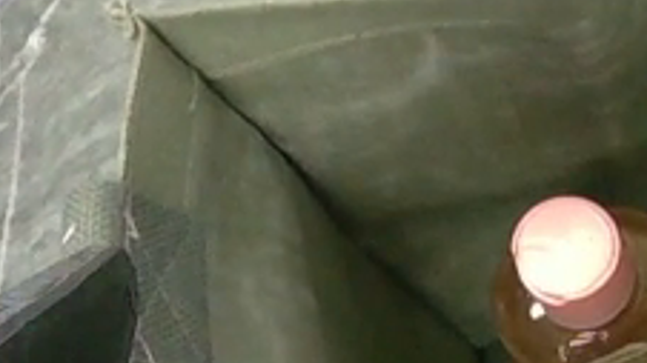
Guess how far the pink cap is from the lens. (in cm) Return JSON. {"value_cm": 31}
Can the hand, opened 1.7 centimeters, get around the pink cap? Return JSON. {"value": false}
depth from camera for the orange bottle
(in cm) Return JSON. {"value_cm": 34}
